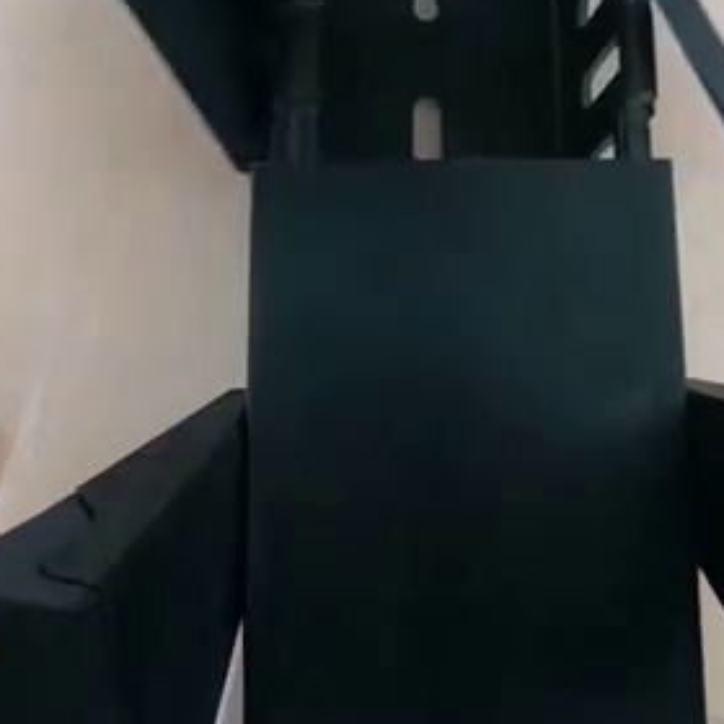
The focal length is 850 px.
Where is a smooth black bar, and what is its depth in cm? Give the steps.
Pixel: (471, 588)
Endpoints: (252, 445), (682, 442)
Span in the image = sqrt((682 - 252)**2 + (445 - 442)**2) = 430 px
Real span ~ 4.7 cm
Depth = focal length * real span / span in the image = 850 * 4.7 / 430 = 9.3 cm
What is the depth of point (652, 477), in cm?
9.2
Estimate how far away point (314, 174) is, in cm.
9.5
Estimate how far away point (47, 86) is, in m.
0.15
